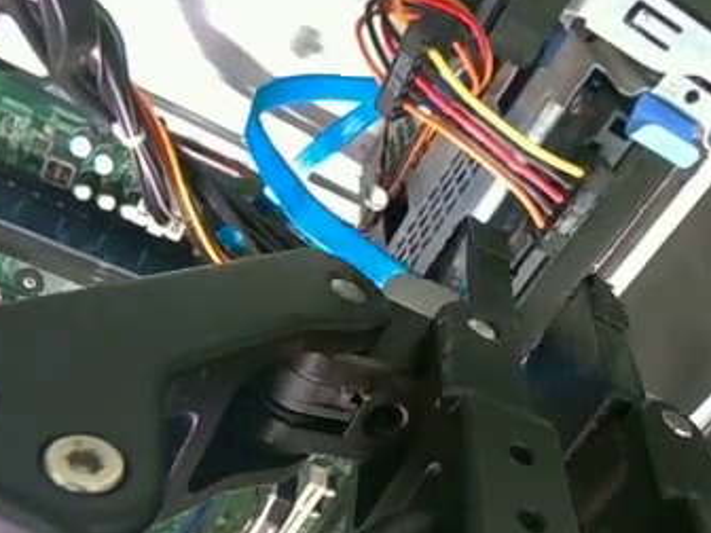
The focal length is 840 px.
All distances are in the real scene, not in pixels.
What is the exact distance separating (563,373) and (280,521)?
0.791ft

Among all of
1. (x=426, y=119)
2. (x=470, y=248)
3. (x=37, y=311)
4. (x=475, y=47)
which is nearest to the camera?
(x=37, y=311)

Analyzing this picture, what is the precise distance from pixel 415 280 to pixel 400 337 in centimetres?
1.7

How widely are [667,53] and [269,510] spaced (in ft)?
0.836

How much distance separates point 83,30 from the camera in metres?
0.221

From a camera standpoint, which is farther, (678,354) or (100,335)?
(678,354)

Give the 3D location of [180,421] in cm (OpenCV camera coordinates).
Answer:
(-1.9, 1.7, 9.4)

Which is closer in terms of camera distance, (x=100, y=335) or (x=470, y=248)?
(x=100, y=335)

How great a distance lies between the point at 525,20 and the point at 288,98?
0.070 meters

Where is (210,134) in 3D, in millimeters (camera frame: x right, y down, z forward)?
(-57, -52, 354)

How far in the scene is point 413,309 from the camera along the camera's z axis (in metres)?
0.127

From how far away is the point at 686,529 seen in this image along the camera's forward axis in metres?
0.092

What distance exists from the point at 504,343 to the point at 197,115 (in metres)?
0.256

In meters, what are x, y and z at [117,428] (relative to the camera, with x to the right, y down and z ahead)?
(-0.021, 0.015, 0.077)

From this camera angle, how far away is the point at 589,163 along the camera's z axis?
189 mm

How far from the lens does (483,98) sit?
245 mm

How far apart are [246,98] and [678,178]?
0.655 feet

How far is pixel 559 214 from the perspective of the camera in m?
0.190

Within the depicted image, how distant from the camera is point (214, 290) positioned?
0.344 feet

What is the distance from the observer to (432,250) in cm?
23.0

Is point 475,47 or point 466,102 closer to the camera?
point 466,102

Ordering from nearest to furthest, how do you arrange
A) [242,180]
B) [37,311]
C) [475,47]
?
[37,311] → [475,47] → [242,180]

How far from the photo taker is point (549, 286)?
212 millimetres
